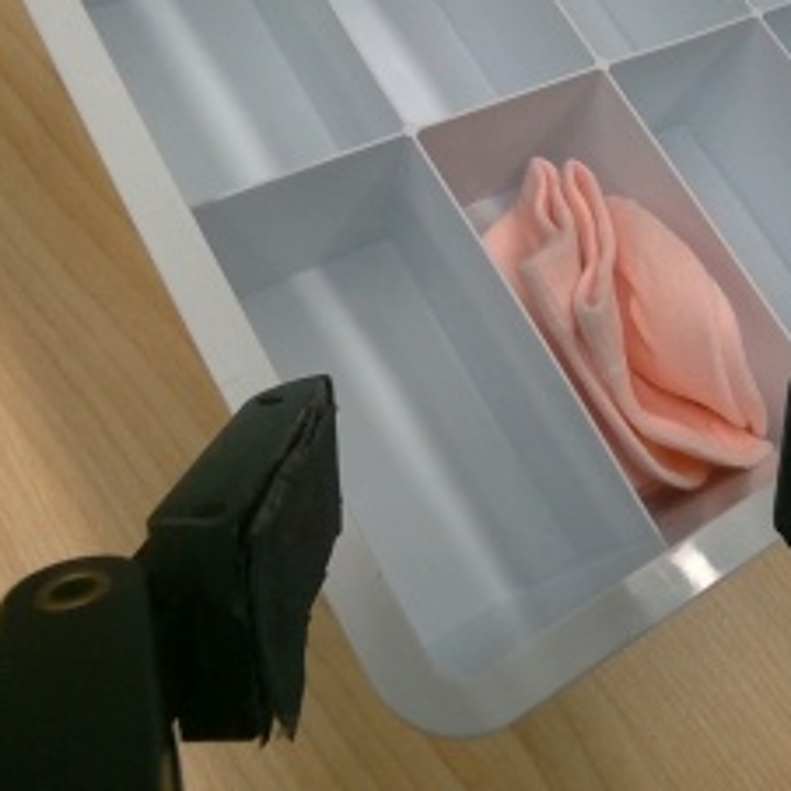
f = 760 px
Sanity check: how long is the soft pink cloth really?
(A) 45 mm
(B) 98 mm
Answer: B
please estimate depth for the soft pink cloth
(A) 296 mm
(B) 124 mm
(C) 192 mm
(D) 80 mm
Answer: C
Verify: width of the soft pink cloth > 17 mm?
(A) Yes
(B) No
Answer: A
